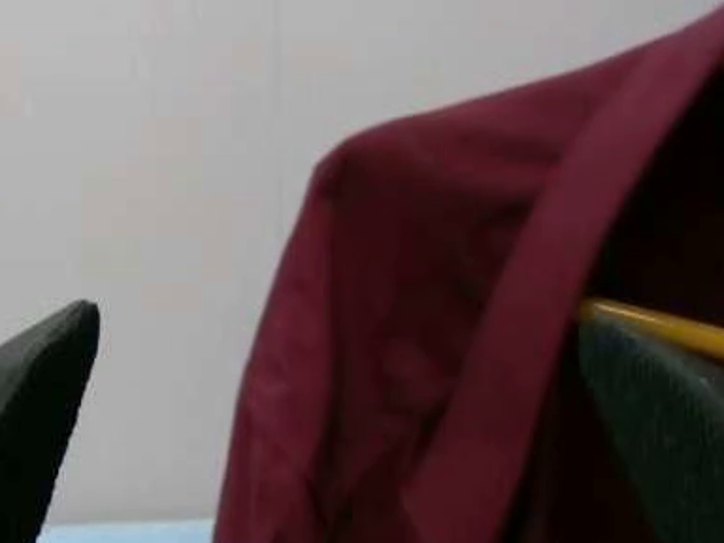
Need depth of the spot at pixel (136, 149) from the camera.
71.2 centimeters
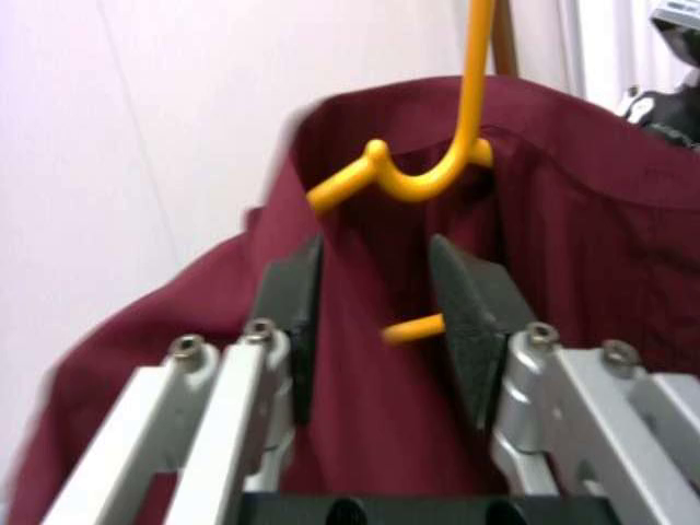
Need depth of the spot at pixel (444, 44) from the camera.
88.3 centimeters
